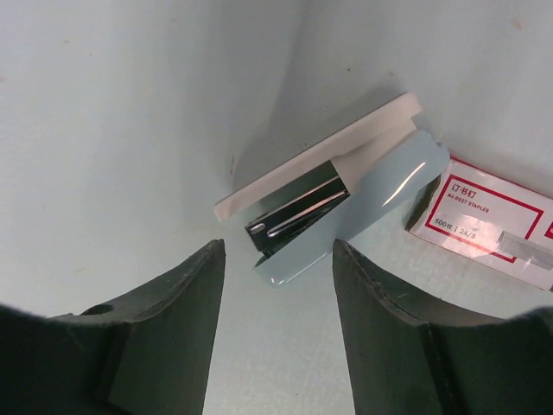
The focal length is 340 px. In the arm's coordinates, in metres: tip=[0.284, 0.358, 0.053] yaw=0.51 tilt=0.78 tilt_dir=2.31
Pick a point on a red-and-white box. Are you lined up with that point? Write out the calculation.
Red-and-white box: at (479, 215)
Going straight down, the gripper lands at: (282, 243)
Offset right in the image ≈ 0.090 m
Offset up in the image ≈ 0.011 m
Image right, in the arm's axes = (cos(yaw), sin(yaw)) = (cos(0.51), sin(0.51)) = (0.873, 0.488)
Image up, in the arm's axes = (-sin(yaw), cos(yaw)) = (-0.488, 0.873)
Move = offset right × image right + offset up × image up = 0.090 × (0.873, 0.488) + 0.011 × (-0.488, 0.873) = (0.073, 0.054) m
Goal = tip + move = (0.284, 0.358) + (0.073, 0.054) = (0.357, 0.412) m
Distance to move = √(0.073² + 0.054²) = 0.091 m
Lined up (within 0.02 m)? 0.091 ≥ 0.02, so no
